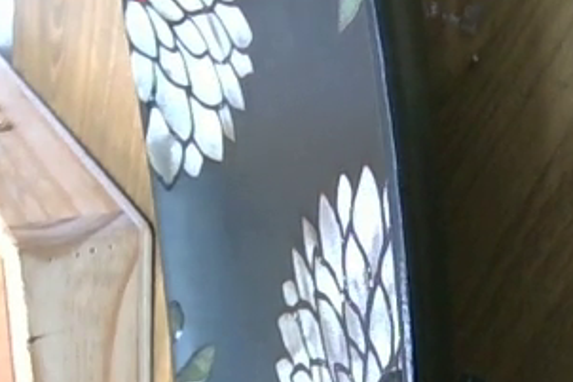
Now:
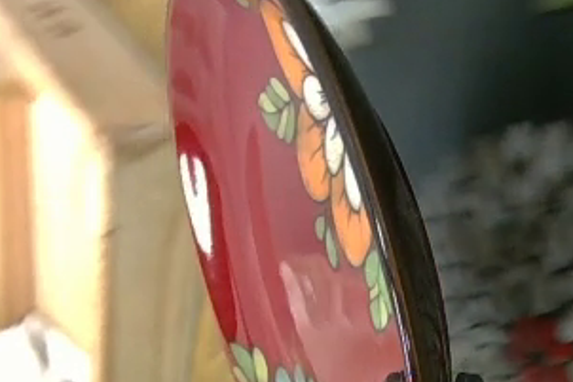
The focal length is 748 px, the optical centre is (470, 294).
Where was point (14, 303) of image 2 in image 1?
out of view
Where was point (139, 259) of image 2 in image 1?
[71, 367]
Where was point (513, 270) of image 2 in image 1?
hidden
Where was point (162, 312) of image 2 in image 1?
out of view
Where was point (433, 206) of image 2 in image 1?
hidden
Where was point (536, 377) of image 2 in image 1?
out of view
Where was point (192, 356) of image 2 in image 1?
out of view
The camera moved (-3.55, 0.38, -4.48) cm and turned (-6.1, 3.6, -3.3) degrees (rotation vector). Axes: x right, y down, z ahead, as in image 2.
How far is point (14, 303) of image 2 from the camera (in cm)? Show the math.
In image 1: out of view, so can't triangulate
Depth by eye ~ 57.9 cm
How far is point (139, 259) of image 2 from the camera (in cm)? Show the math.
In image 1: (71, 367)
Lens distortion: small
Without the rotation = (71, 367) rotated by (6.1, -3.6, 3.3) degrees = (8, 263)
Shift in x = 8 - 139 = -131 px
Pixels from centre = 8 - 470 = -462 px
Depth = (focal length * move right - pixels from centre * move ahead) / shift = (748 * (-3.55) - (-462) * (-4.48)) / (-131) = (-2655.4 - 2069.76) / (-131) = -4725.16 / (-131) = 36.1 cm
